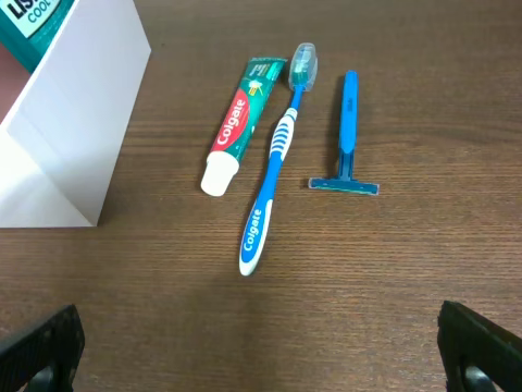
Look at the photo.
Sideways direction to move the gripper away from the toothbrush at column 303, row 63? left
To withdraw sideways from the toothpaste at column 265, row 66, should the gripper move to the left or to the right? left
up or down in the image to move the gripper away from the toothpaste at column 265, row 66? down
